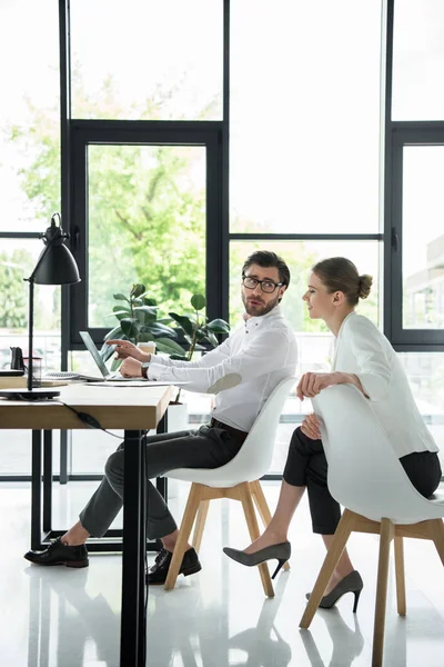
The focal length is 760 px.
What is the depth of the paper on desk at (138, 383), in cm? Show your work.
Edges: (86, 383), (189, 383)
True span ≈ 36.3 cm
Span in pixels = 189 − 86 = 103 px
Distance = focal length × true span ÷ span in pixels = 760 × 36.3 ÷ 103 = 267.8 cm
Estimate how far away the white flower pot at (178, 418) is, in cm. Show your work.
Edges: (177, 403), (177, 431)
True span ≈ 16.0 cm
Span in pixels = 431 − 403 = 28 px
Distance = focal length × true span ÷ span in pixels = 760 × 16.0 ÷ 28 = 434.3 cm
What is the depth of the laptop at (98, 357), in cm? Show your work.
Edges: (47, 376), (141, 371)
True span ≈ 35.5 cm
Span in pixels = √((141 − 47)² + (376 − 371)²) = 94 px
Distance = focal length × true span ÷ span in pixels = 760 × 35.5 ÷ 94 = 287.0 cm
